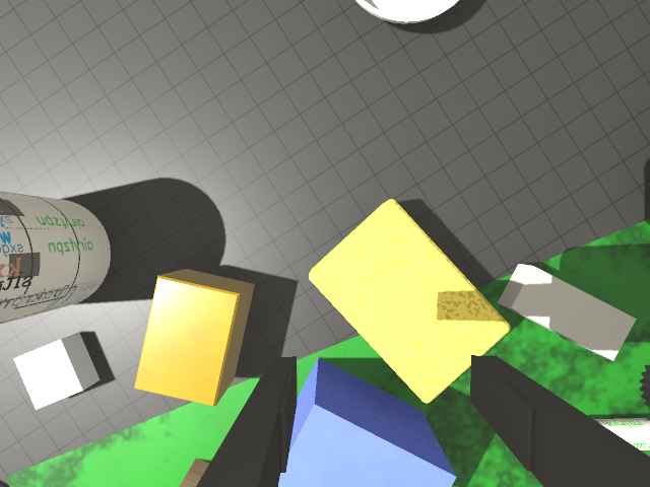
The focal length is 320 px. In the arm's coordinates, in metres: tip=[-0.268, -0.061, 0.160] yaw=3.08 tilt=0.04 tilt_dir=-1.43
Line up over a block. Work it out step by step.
Block: at (360, 437)
Spot straight below the gripper: (358, 312)
Gap right in the image ≈ -0.002 m
Gap up in the image ≈ -0.056 m
Image right, in the arm's axes = (cos(yaw), sin(yaw)) = (cos(3.08), sin(3.08)) = (-0.998, 0.062)
Image up, in the arm's axes = (-sin(yaw), cos(yaw)) = (-0.062, -0.998)
Move = gap right × image right + gap up × image up = -0.002 × (-0.998, 0.062) + (-0.056) × (-0.062, -0.998) = (0.005, 0.056) m
Goal = tip + move = (-0.268, -0.061) + (0.005, 0.056) = (-0.263, -0.005) m
Length of the move = √(0.005² + 0.056²) = 0.056 m
Lined up before moving (within 0.02 m)? 0.056 ≥ 0.02, so no
